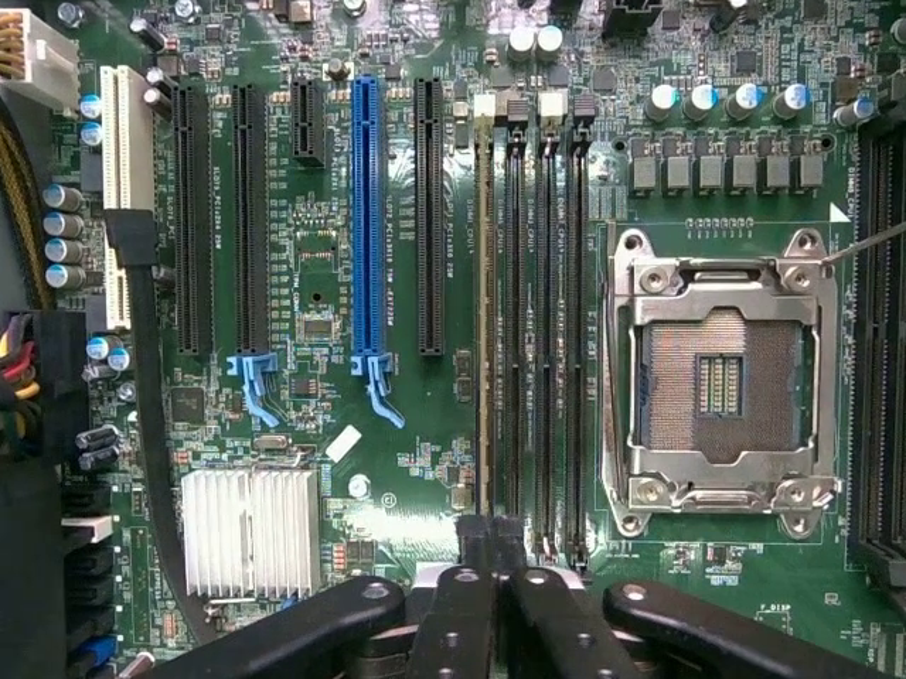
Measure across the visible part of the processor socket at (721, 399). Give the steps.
True size ≈ 8.3 cm
Endpoints: (721, 259), (721, 512)
Size in pixels = 512 - 259 = 253 px
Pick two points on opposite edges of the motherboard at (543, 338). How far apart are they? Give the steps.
True size ≈ 27.3 cm
Endpoints: (91, 338), (896, 338)
Size in pixels = 896 - 91 = 805 px
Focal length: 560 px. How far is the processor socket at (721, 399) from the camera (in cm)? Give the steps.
Distance = focal length × true size / size in pixels = 560 × 8.3 / 253 = 18.4 cm
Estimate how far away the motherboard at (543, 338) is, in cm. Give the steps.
Distance = focal length × true size / size in pixels = 560 × 27.3 / 805 = 19.0 cm
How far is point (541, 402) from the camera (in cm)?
18.7
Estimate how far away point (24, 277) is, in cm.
19.3
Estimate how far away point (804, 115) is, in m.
0.181
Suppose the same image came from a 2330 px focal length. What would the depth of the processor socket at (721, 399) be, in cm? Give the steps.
Distance = focal length × true size / size in pixels = 2330 × 8.3 / 253 = 76.4 cm
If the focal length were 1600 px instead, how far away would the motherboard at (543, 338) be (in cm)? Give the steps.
Distance = focal length × true size / size in pixels = 1600 × 27.3 / 805 = 54.3 cm
